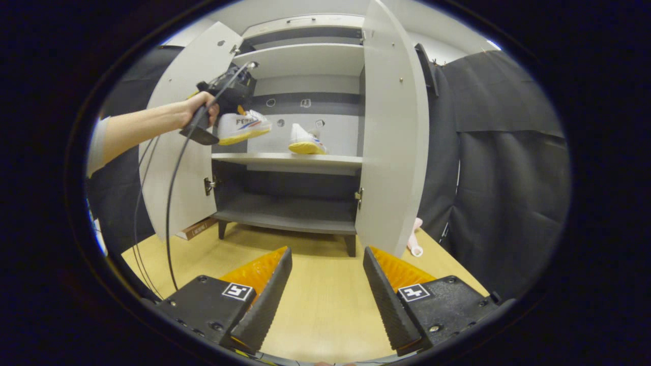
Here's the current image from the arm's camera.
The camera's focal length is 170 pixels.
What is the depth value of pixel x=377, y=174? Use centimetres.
roughly 27 cm

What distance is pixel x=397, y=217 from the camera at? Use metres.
roughly 0.19 m

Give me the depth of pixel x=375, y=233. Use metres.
roughly 0.25 m

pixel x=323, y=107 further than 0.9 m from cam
no

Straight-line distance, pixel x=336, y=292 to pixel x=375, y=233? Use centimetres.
roughly 20 cm

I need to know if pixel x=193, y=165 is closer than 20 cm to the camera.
no

